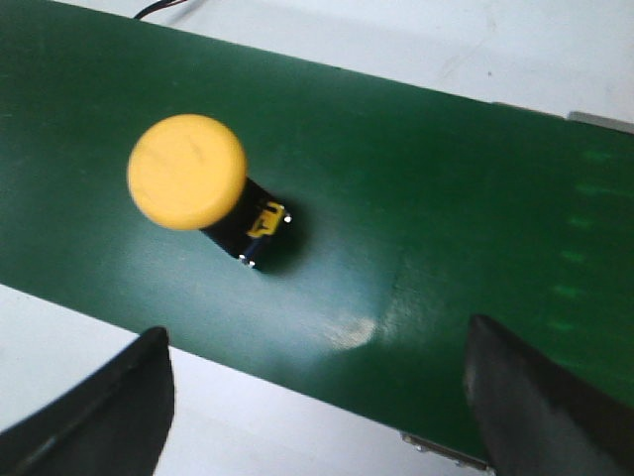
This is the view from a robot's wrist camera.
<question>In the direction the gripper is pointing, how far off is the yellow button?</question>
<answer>About 43 mm along the axis.</answer>
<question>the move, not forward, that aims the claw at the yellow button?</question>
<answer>Go 40 mm left and 38 mm up.</answer>
